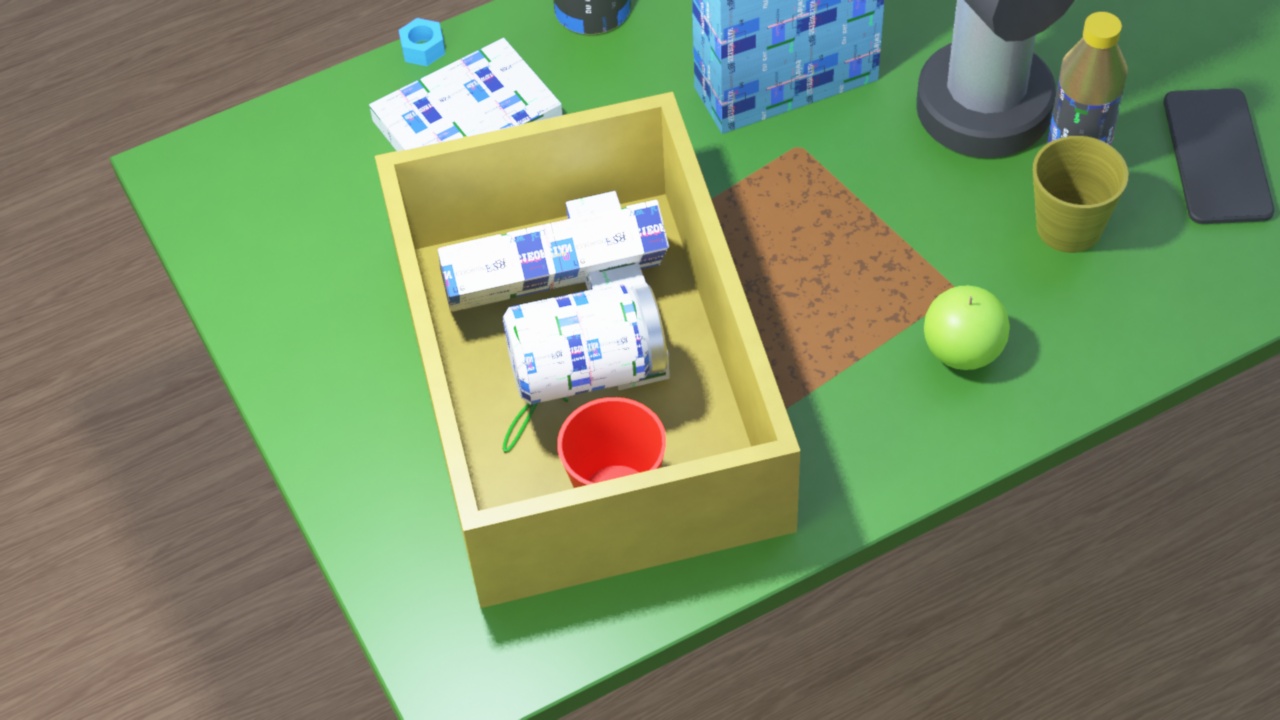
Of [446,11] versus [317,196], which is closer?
[317,196]

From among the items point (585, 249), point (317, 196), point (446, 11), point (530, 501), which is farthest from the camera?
point (446, 11)

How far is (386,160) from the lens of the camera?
1.761 m

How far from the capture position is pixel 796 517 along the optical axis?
1.657 m

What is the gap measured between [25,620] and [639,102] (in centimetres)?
123.9

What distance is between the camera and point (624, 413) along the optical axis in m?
1.664

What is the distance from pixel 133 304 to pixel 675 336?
1311 mm

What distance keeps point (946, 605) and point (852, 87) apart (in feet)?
2.772

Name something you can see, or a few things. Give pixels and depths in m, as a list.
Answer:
- phone [1218, 156]: 1.872 m
- cup [1076, 182]: 1.836 m

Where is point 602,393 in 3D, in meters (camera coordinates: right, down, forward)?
(-0.032, 0.028, 1.757)

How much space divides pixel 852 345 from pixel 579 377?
0.261 m

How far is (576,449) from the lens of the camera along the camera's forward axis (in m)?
1.670

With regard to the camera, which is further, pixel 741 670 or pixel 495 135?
pixel 741 670

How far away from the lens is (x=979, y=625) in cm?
254.0

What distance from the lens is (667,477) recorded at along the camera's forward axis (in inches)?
61.77

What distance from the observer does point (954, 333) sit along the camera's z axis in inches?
67.48

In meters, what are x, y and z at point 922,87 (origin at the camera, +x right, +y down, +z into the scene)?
(0.257, -0.248, 1.900)

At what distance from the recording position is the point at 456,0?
10.465ft
